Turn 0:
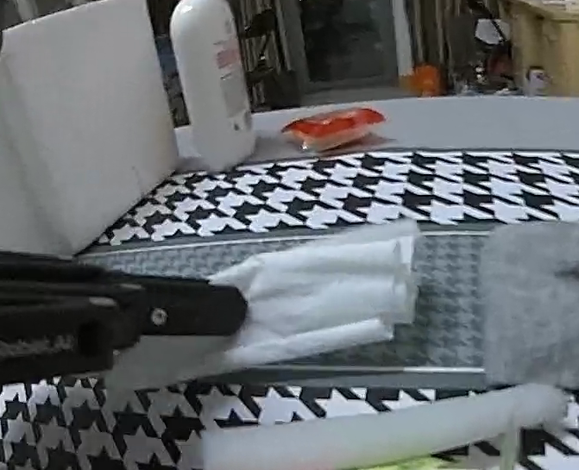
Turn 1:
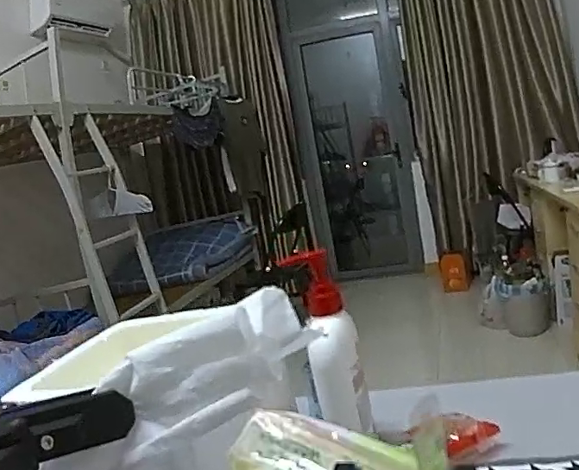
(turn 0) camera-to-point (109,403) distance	0.204 metres
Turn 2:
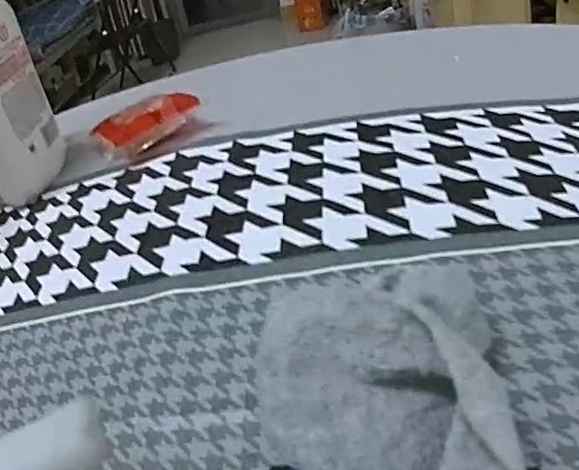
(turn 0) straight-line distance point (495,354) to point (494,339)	0.006 metres
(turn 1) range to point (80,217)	1.922 metres
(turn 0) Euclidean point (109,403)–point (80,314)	0.095 metres
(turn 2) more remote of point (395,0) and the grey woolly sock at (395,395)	point (395,0)
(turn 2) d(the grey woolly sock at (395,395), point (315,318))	0.029 metres
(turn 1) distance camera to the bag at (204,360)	0.178 metres
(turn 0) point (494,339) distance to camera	0.167 metres
